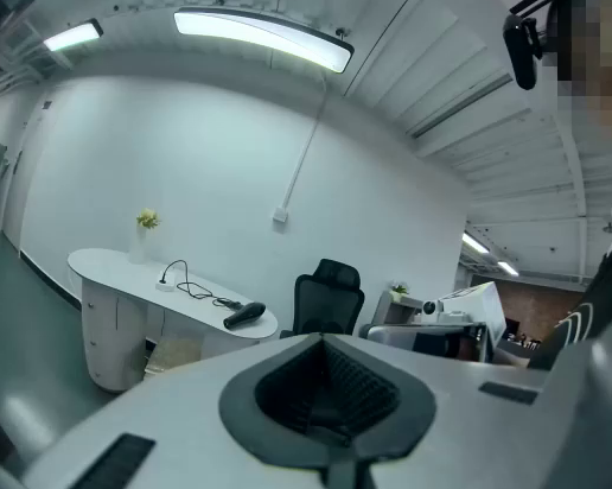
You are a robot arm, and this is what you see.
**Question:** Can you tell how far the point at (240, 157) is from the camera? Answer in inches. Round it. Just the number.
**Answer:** 48

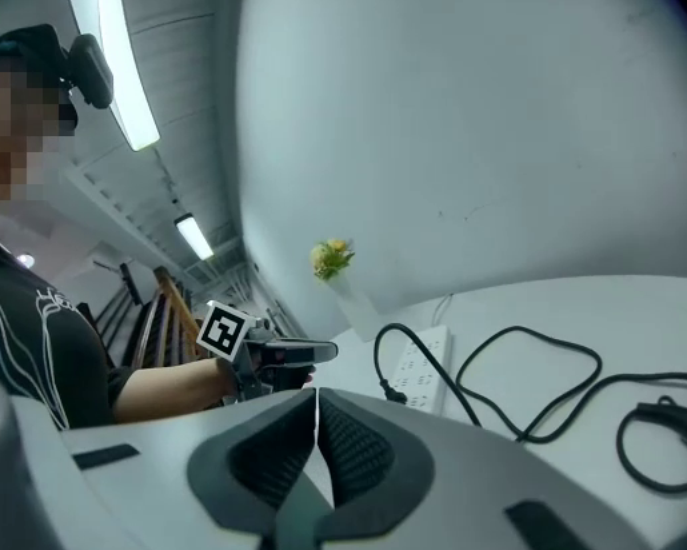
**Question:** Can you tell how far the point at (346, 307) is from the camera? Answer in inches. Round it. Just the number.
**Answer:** 24

